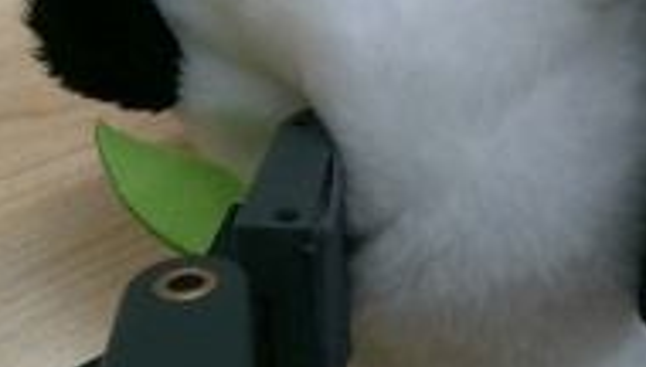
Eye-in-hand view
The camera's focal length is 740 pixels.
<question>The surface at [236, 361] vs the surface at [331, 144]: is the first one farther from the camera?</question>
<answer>no</answer>
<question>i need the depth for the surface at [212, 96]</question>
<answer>4.8 inches</answer>
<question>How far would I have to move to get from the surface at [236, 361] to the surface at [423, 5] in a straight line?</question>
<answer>2.2 inches</answer>
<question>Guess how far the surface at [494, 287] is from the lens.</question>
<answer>3.6 inches</answer>
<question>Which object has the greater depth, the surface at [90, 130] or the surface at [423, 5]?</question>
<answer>the surface at [90, 130]</answer>
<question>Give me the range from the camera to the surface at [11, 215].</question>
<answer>6.2 inches</answer>
